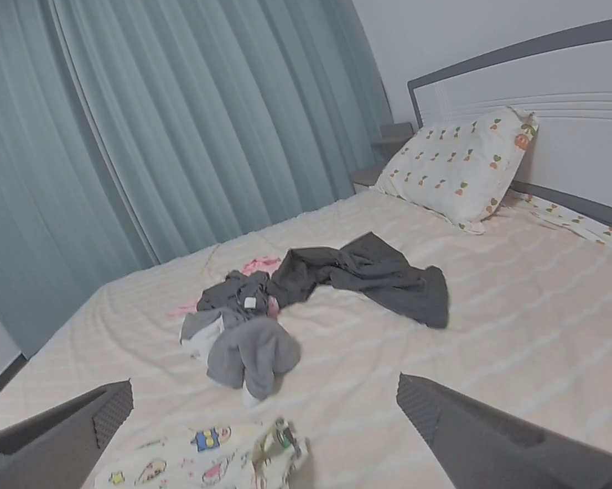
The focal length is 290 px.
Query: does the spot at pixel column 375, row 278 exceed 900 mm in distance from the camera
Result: No
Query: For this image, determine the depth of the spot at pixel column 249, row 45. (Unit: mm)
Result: 1374 mm
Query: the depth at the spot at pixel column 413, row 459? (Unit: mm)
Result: 299 mm
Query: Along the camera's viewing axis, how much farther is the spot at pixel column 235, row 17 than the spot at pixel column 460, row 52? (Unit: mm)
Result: 414 mm
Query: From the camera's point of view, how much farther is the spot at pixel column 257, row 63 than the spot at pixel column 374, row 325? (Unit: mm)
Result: 859 mm
